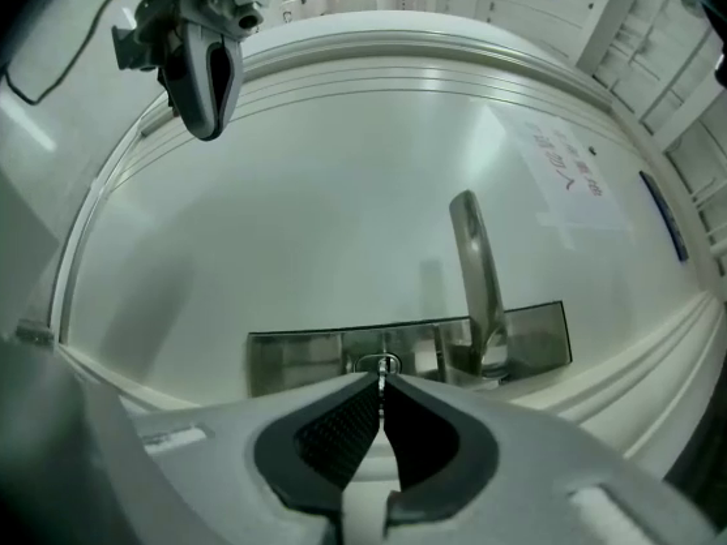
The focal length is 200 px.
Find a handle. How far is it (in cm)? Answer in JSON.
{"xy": [475, 271], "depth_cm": 12.4}
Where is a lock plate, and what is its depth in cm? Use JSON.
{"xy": [291, 355], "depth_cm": 15.9}
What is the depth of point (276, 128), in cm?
28.0
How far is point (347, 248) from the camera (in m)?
0.199
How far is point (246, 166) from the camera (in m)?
0.249
